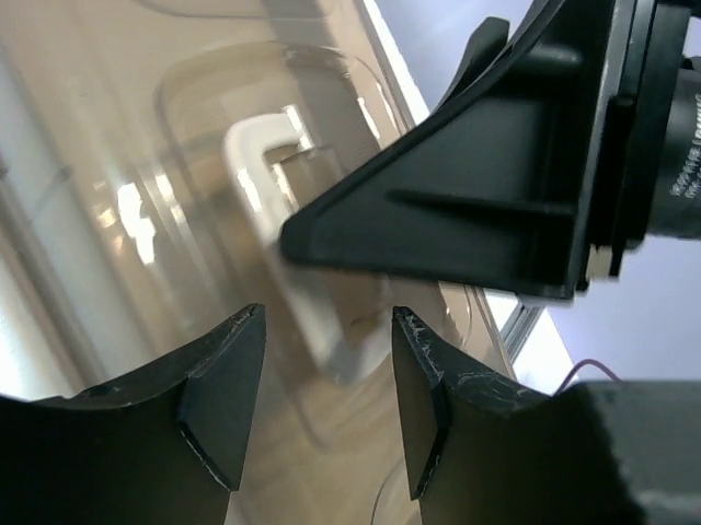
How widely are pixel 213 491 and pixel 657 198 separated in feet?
0.494

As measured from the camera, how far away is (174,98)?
0.541 feet

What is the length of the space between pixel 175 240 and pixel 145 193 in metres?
0.019

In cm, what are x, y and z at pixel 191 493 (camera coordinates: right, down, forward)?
(-2.8, 4.3, 8.0)

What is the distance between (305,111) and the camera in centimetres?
20.8

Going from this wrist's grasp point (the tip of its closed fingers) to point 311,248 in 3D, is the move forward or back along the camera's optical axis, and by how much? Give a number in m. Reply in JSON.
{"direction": "back", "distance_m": 0.028}

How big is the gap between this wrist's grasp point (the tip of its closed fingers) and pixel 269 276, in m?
0.035

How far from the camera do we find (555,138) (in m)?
0.116

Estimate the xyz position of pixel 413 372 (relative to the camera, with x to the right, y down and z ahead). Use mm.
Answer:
(16, 24, 99)

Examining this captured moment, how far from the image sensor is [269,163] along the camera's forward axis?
0.182m

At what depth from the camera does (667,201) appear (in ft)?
0.439

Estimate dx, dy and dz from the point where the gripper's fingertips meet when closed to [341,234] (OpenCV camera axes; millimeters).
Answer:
(5, -26, -28)

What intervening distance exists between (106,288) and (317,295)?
3.06 inches

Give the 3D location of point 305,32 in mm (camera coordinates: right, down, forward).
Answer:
(-19, -122, 222)

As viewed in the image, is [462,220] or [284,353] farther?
[284,353]

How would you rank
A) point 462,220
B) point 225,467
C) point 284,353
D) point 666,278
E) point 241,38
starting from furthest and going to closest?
point 666,278, point 241,38, point 284,353, point 462,220, point 225,467

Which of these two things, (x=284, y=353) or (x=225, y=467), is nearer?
(x=225, y=467)

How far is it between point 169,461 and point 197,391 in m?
0.015

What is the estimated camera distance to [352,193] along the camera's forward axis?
0.395 feet

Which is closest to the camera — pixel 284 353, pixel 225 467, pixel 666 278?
pixel 225 467

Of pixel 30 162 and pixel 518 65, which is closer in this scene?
pixel 518 65

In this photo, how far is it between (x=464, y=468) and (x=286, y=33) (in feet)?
0.705

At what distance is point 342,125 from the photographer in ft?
0.735

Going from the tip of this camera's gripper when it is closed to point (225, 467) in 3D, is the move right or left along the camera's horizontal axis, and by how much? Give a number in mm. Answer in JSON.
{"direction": "left", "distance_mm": 22}

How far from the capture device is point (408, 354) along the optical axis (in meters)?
0.108

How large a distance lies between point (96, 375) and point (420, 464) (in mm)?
105

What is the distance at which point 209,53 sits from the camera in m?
0.180
